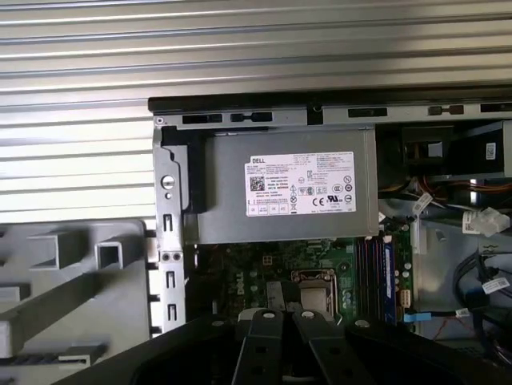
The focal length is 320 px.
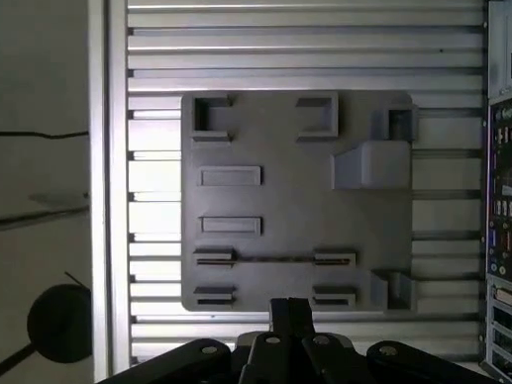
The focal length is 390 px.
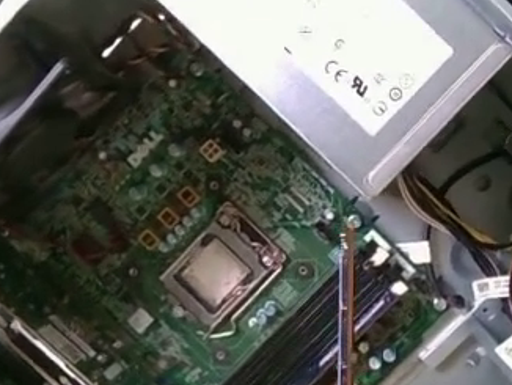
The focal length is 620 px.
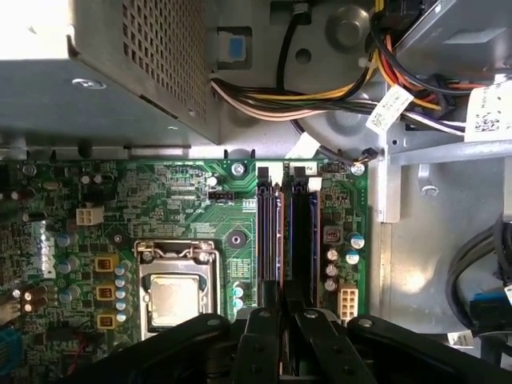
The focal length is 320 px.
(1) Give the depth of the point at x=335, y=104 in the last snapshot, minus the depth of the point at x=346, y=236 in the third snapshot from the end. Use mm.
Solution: -181 mm
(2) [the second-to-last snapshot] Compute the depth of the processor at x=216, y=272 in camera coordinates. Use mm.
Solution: 379 mm
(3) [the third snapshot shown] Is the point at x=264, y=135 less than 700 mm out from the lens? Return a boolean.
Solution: True
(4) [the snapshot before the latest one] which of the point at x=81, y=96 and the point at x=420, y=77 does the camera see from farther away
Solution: The point at x=81, y=96
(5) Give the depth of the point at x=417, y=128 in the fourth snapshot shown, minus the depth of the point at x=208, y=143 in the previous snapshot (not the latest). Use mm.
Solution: -185 mm
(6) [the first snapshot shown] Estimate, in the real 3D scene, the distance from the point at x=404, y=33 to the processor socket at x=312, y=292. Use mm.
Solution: 324 mm
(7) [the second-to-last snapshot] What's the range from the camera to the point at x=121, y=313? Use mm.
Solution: 394 mm
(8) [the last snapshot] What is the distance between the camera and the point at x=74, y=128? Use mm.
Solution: 128 mm
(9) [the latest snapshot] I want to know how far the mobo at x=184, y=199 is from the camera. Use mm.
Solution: 196 mm
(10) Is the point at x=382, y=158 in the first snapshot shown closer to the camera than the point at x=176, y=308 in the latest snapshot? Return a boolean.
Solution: False
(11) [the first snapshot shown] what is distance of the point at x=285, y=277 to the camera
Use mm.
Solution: 368 mm
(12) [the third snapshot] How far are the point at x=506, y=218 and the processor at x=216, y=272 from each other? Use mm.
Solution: 181 mm
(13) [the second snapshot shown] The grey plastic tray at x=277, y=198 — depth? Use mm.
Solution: 366 mm
